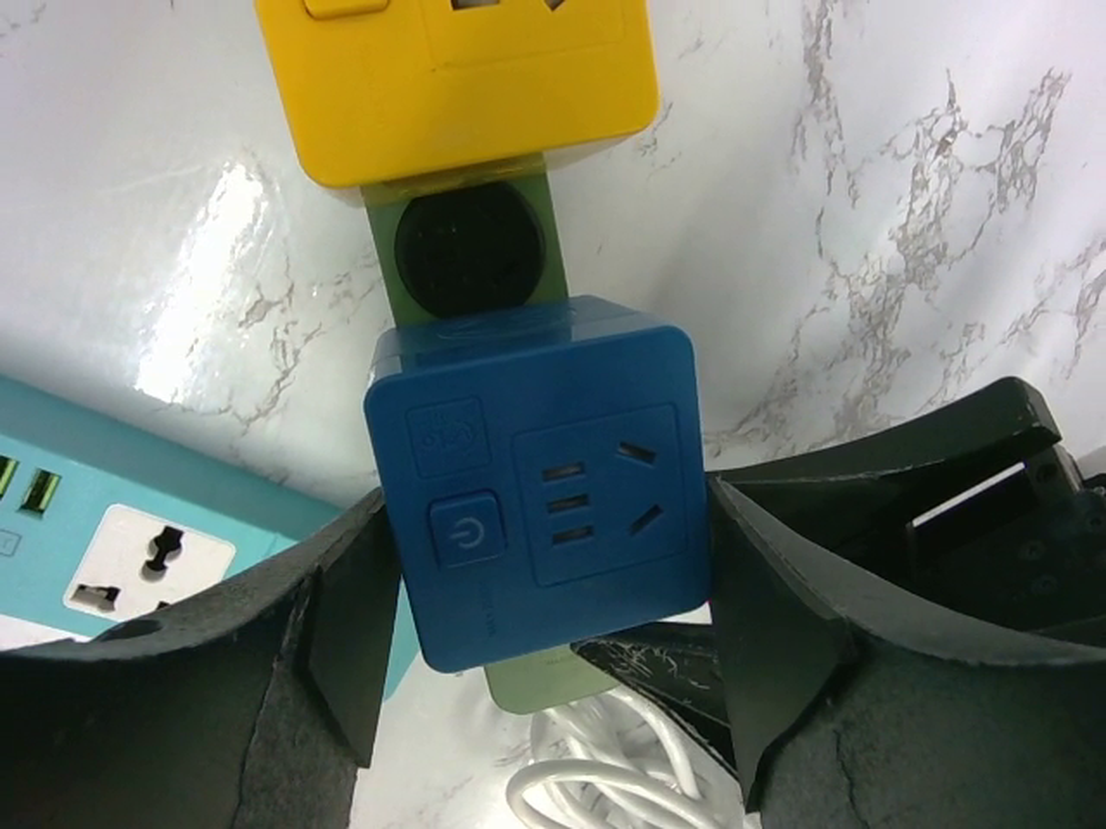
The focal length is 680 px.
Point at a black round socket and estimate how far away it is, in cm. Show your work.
Pixel: (470, 246)
Opposite edges: (398, 262), (543, 238)
Apparent span = √((543 − 398)² + (262 − 238)²) = 147 px
True span ≈ 3.6 cm
Distance from the camera = focal length × true span ÷ apparent span = 680 × 3.6 ÷ 147 = 16.7 cm
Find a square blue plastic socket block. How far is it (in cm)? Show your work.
Pixel: (536, 430)
Opposite edges: (388, 507), (700, 444)
Apparent span = √((700 − 388)² + (507 − 444)²) = 318 px
True span ≈ 5.7 cm
Distance from the camera = focal length × true span ÷ apparent span = 680 × 5.7 ÷ 318 = 12.2 cm
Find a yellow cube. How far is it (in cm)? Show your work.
Pixel: (398, 87)
Opposite edges: (282, 93), (657, 93)
Apparent span = 657 − 282 = 375 px
True span ≈ 6.5 cm
Distance from the camera = focal length × true span ÷ apparent span = 680 × 6.5 ÷ 375 = 11.8 cm
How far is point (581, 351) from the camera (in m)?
0.12
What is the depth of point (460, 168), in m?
0.13
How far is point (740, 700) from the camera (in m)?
0.12
